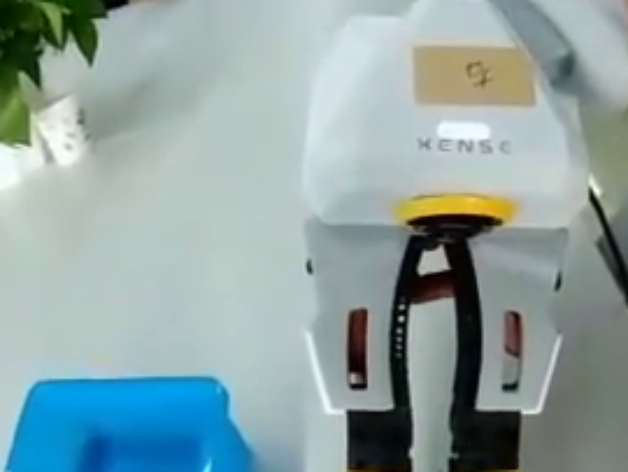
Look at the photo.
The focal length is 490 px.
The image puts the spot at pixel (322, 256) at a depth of 16.2 cm.
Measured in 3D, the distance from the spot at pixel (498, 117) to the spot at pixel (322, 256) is 8.6 cm.
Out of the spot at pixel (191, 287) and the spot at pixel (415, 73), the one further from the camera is the spot at pixel (191, 287).
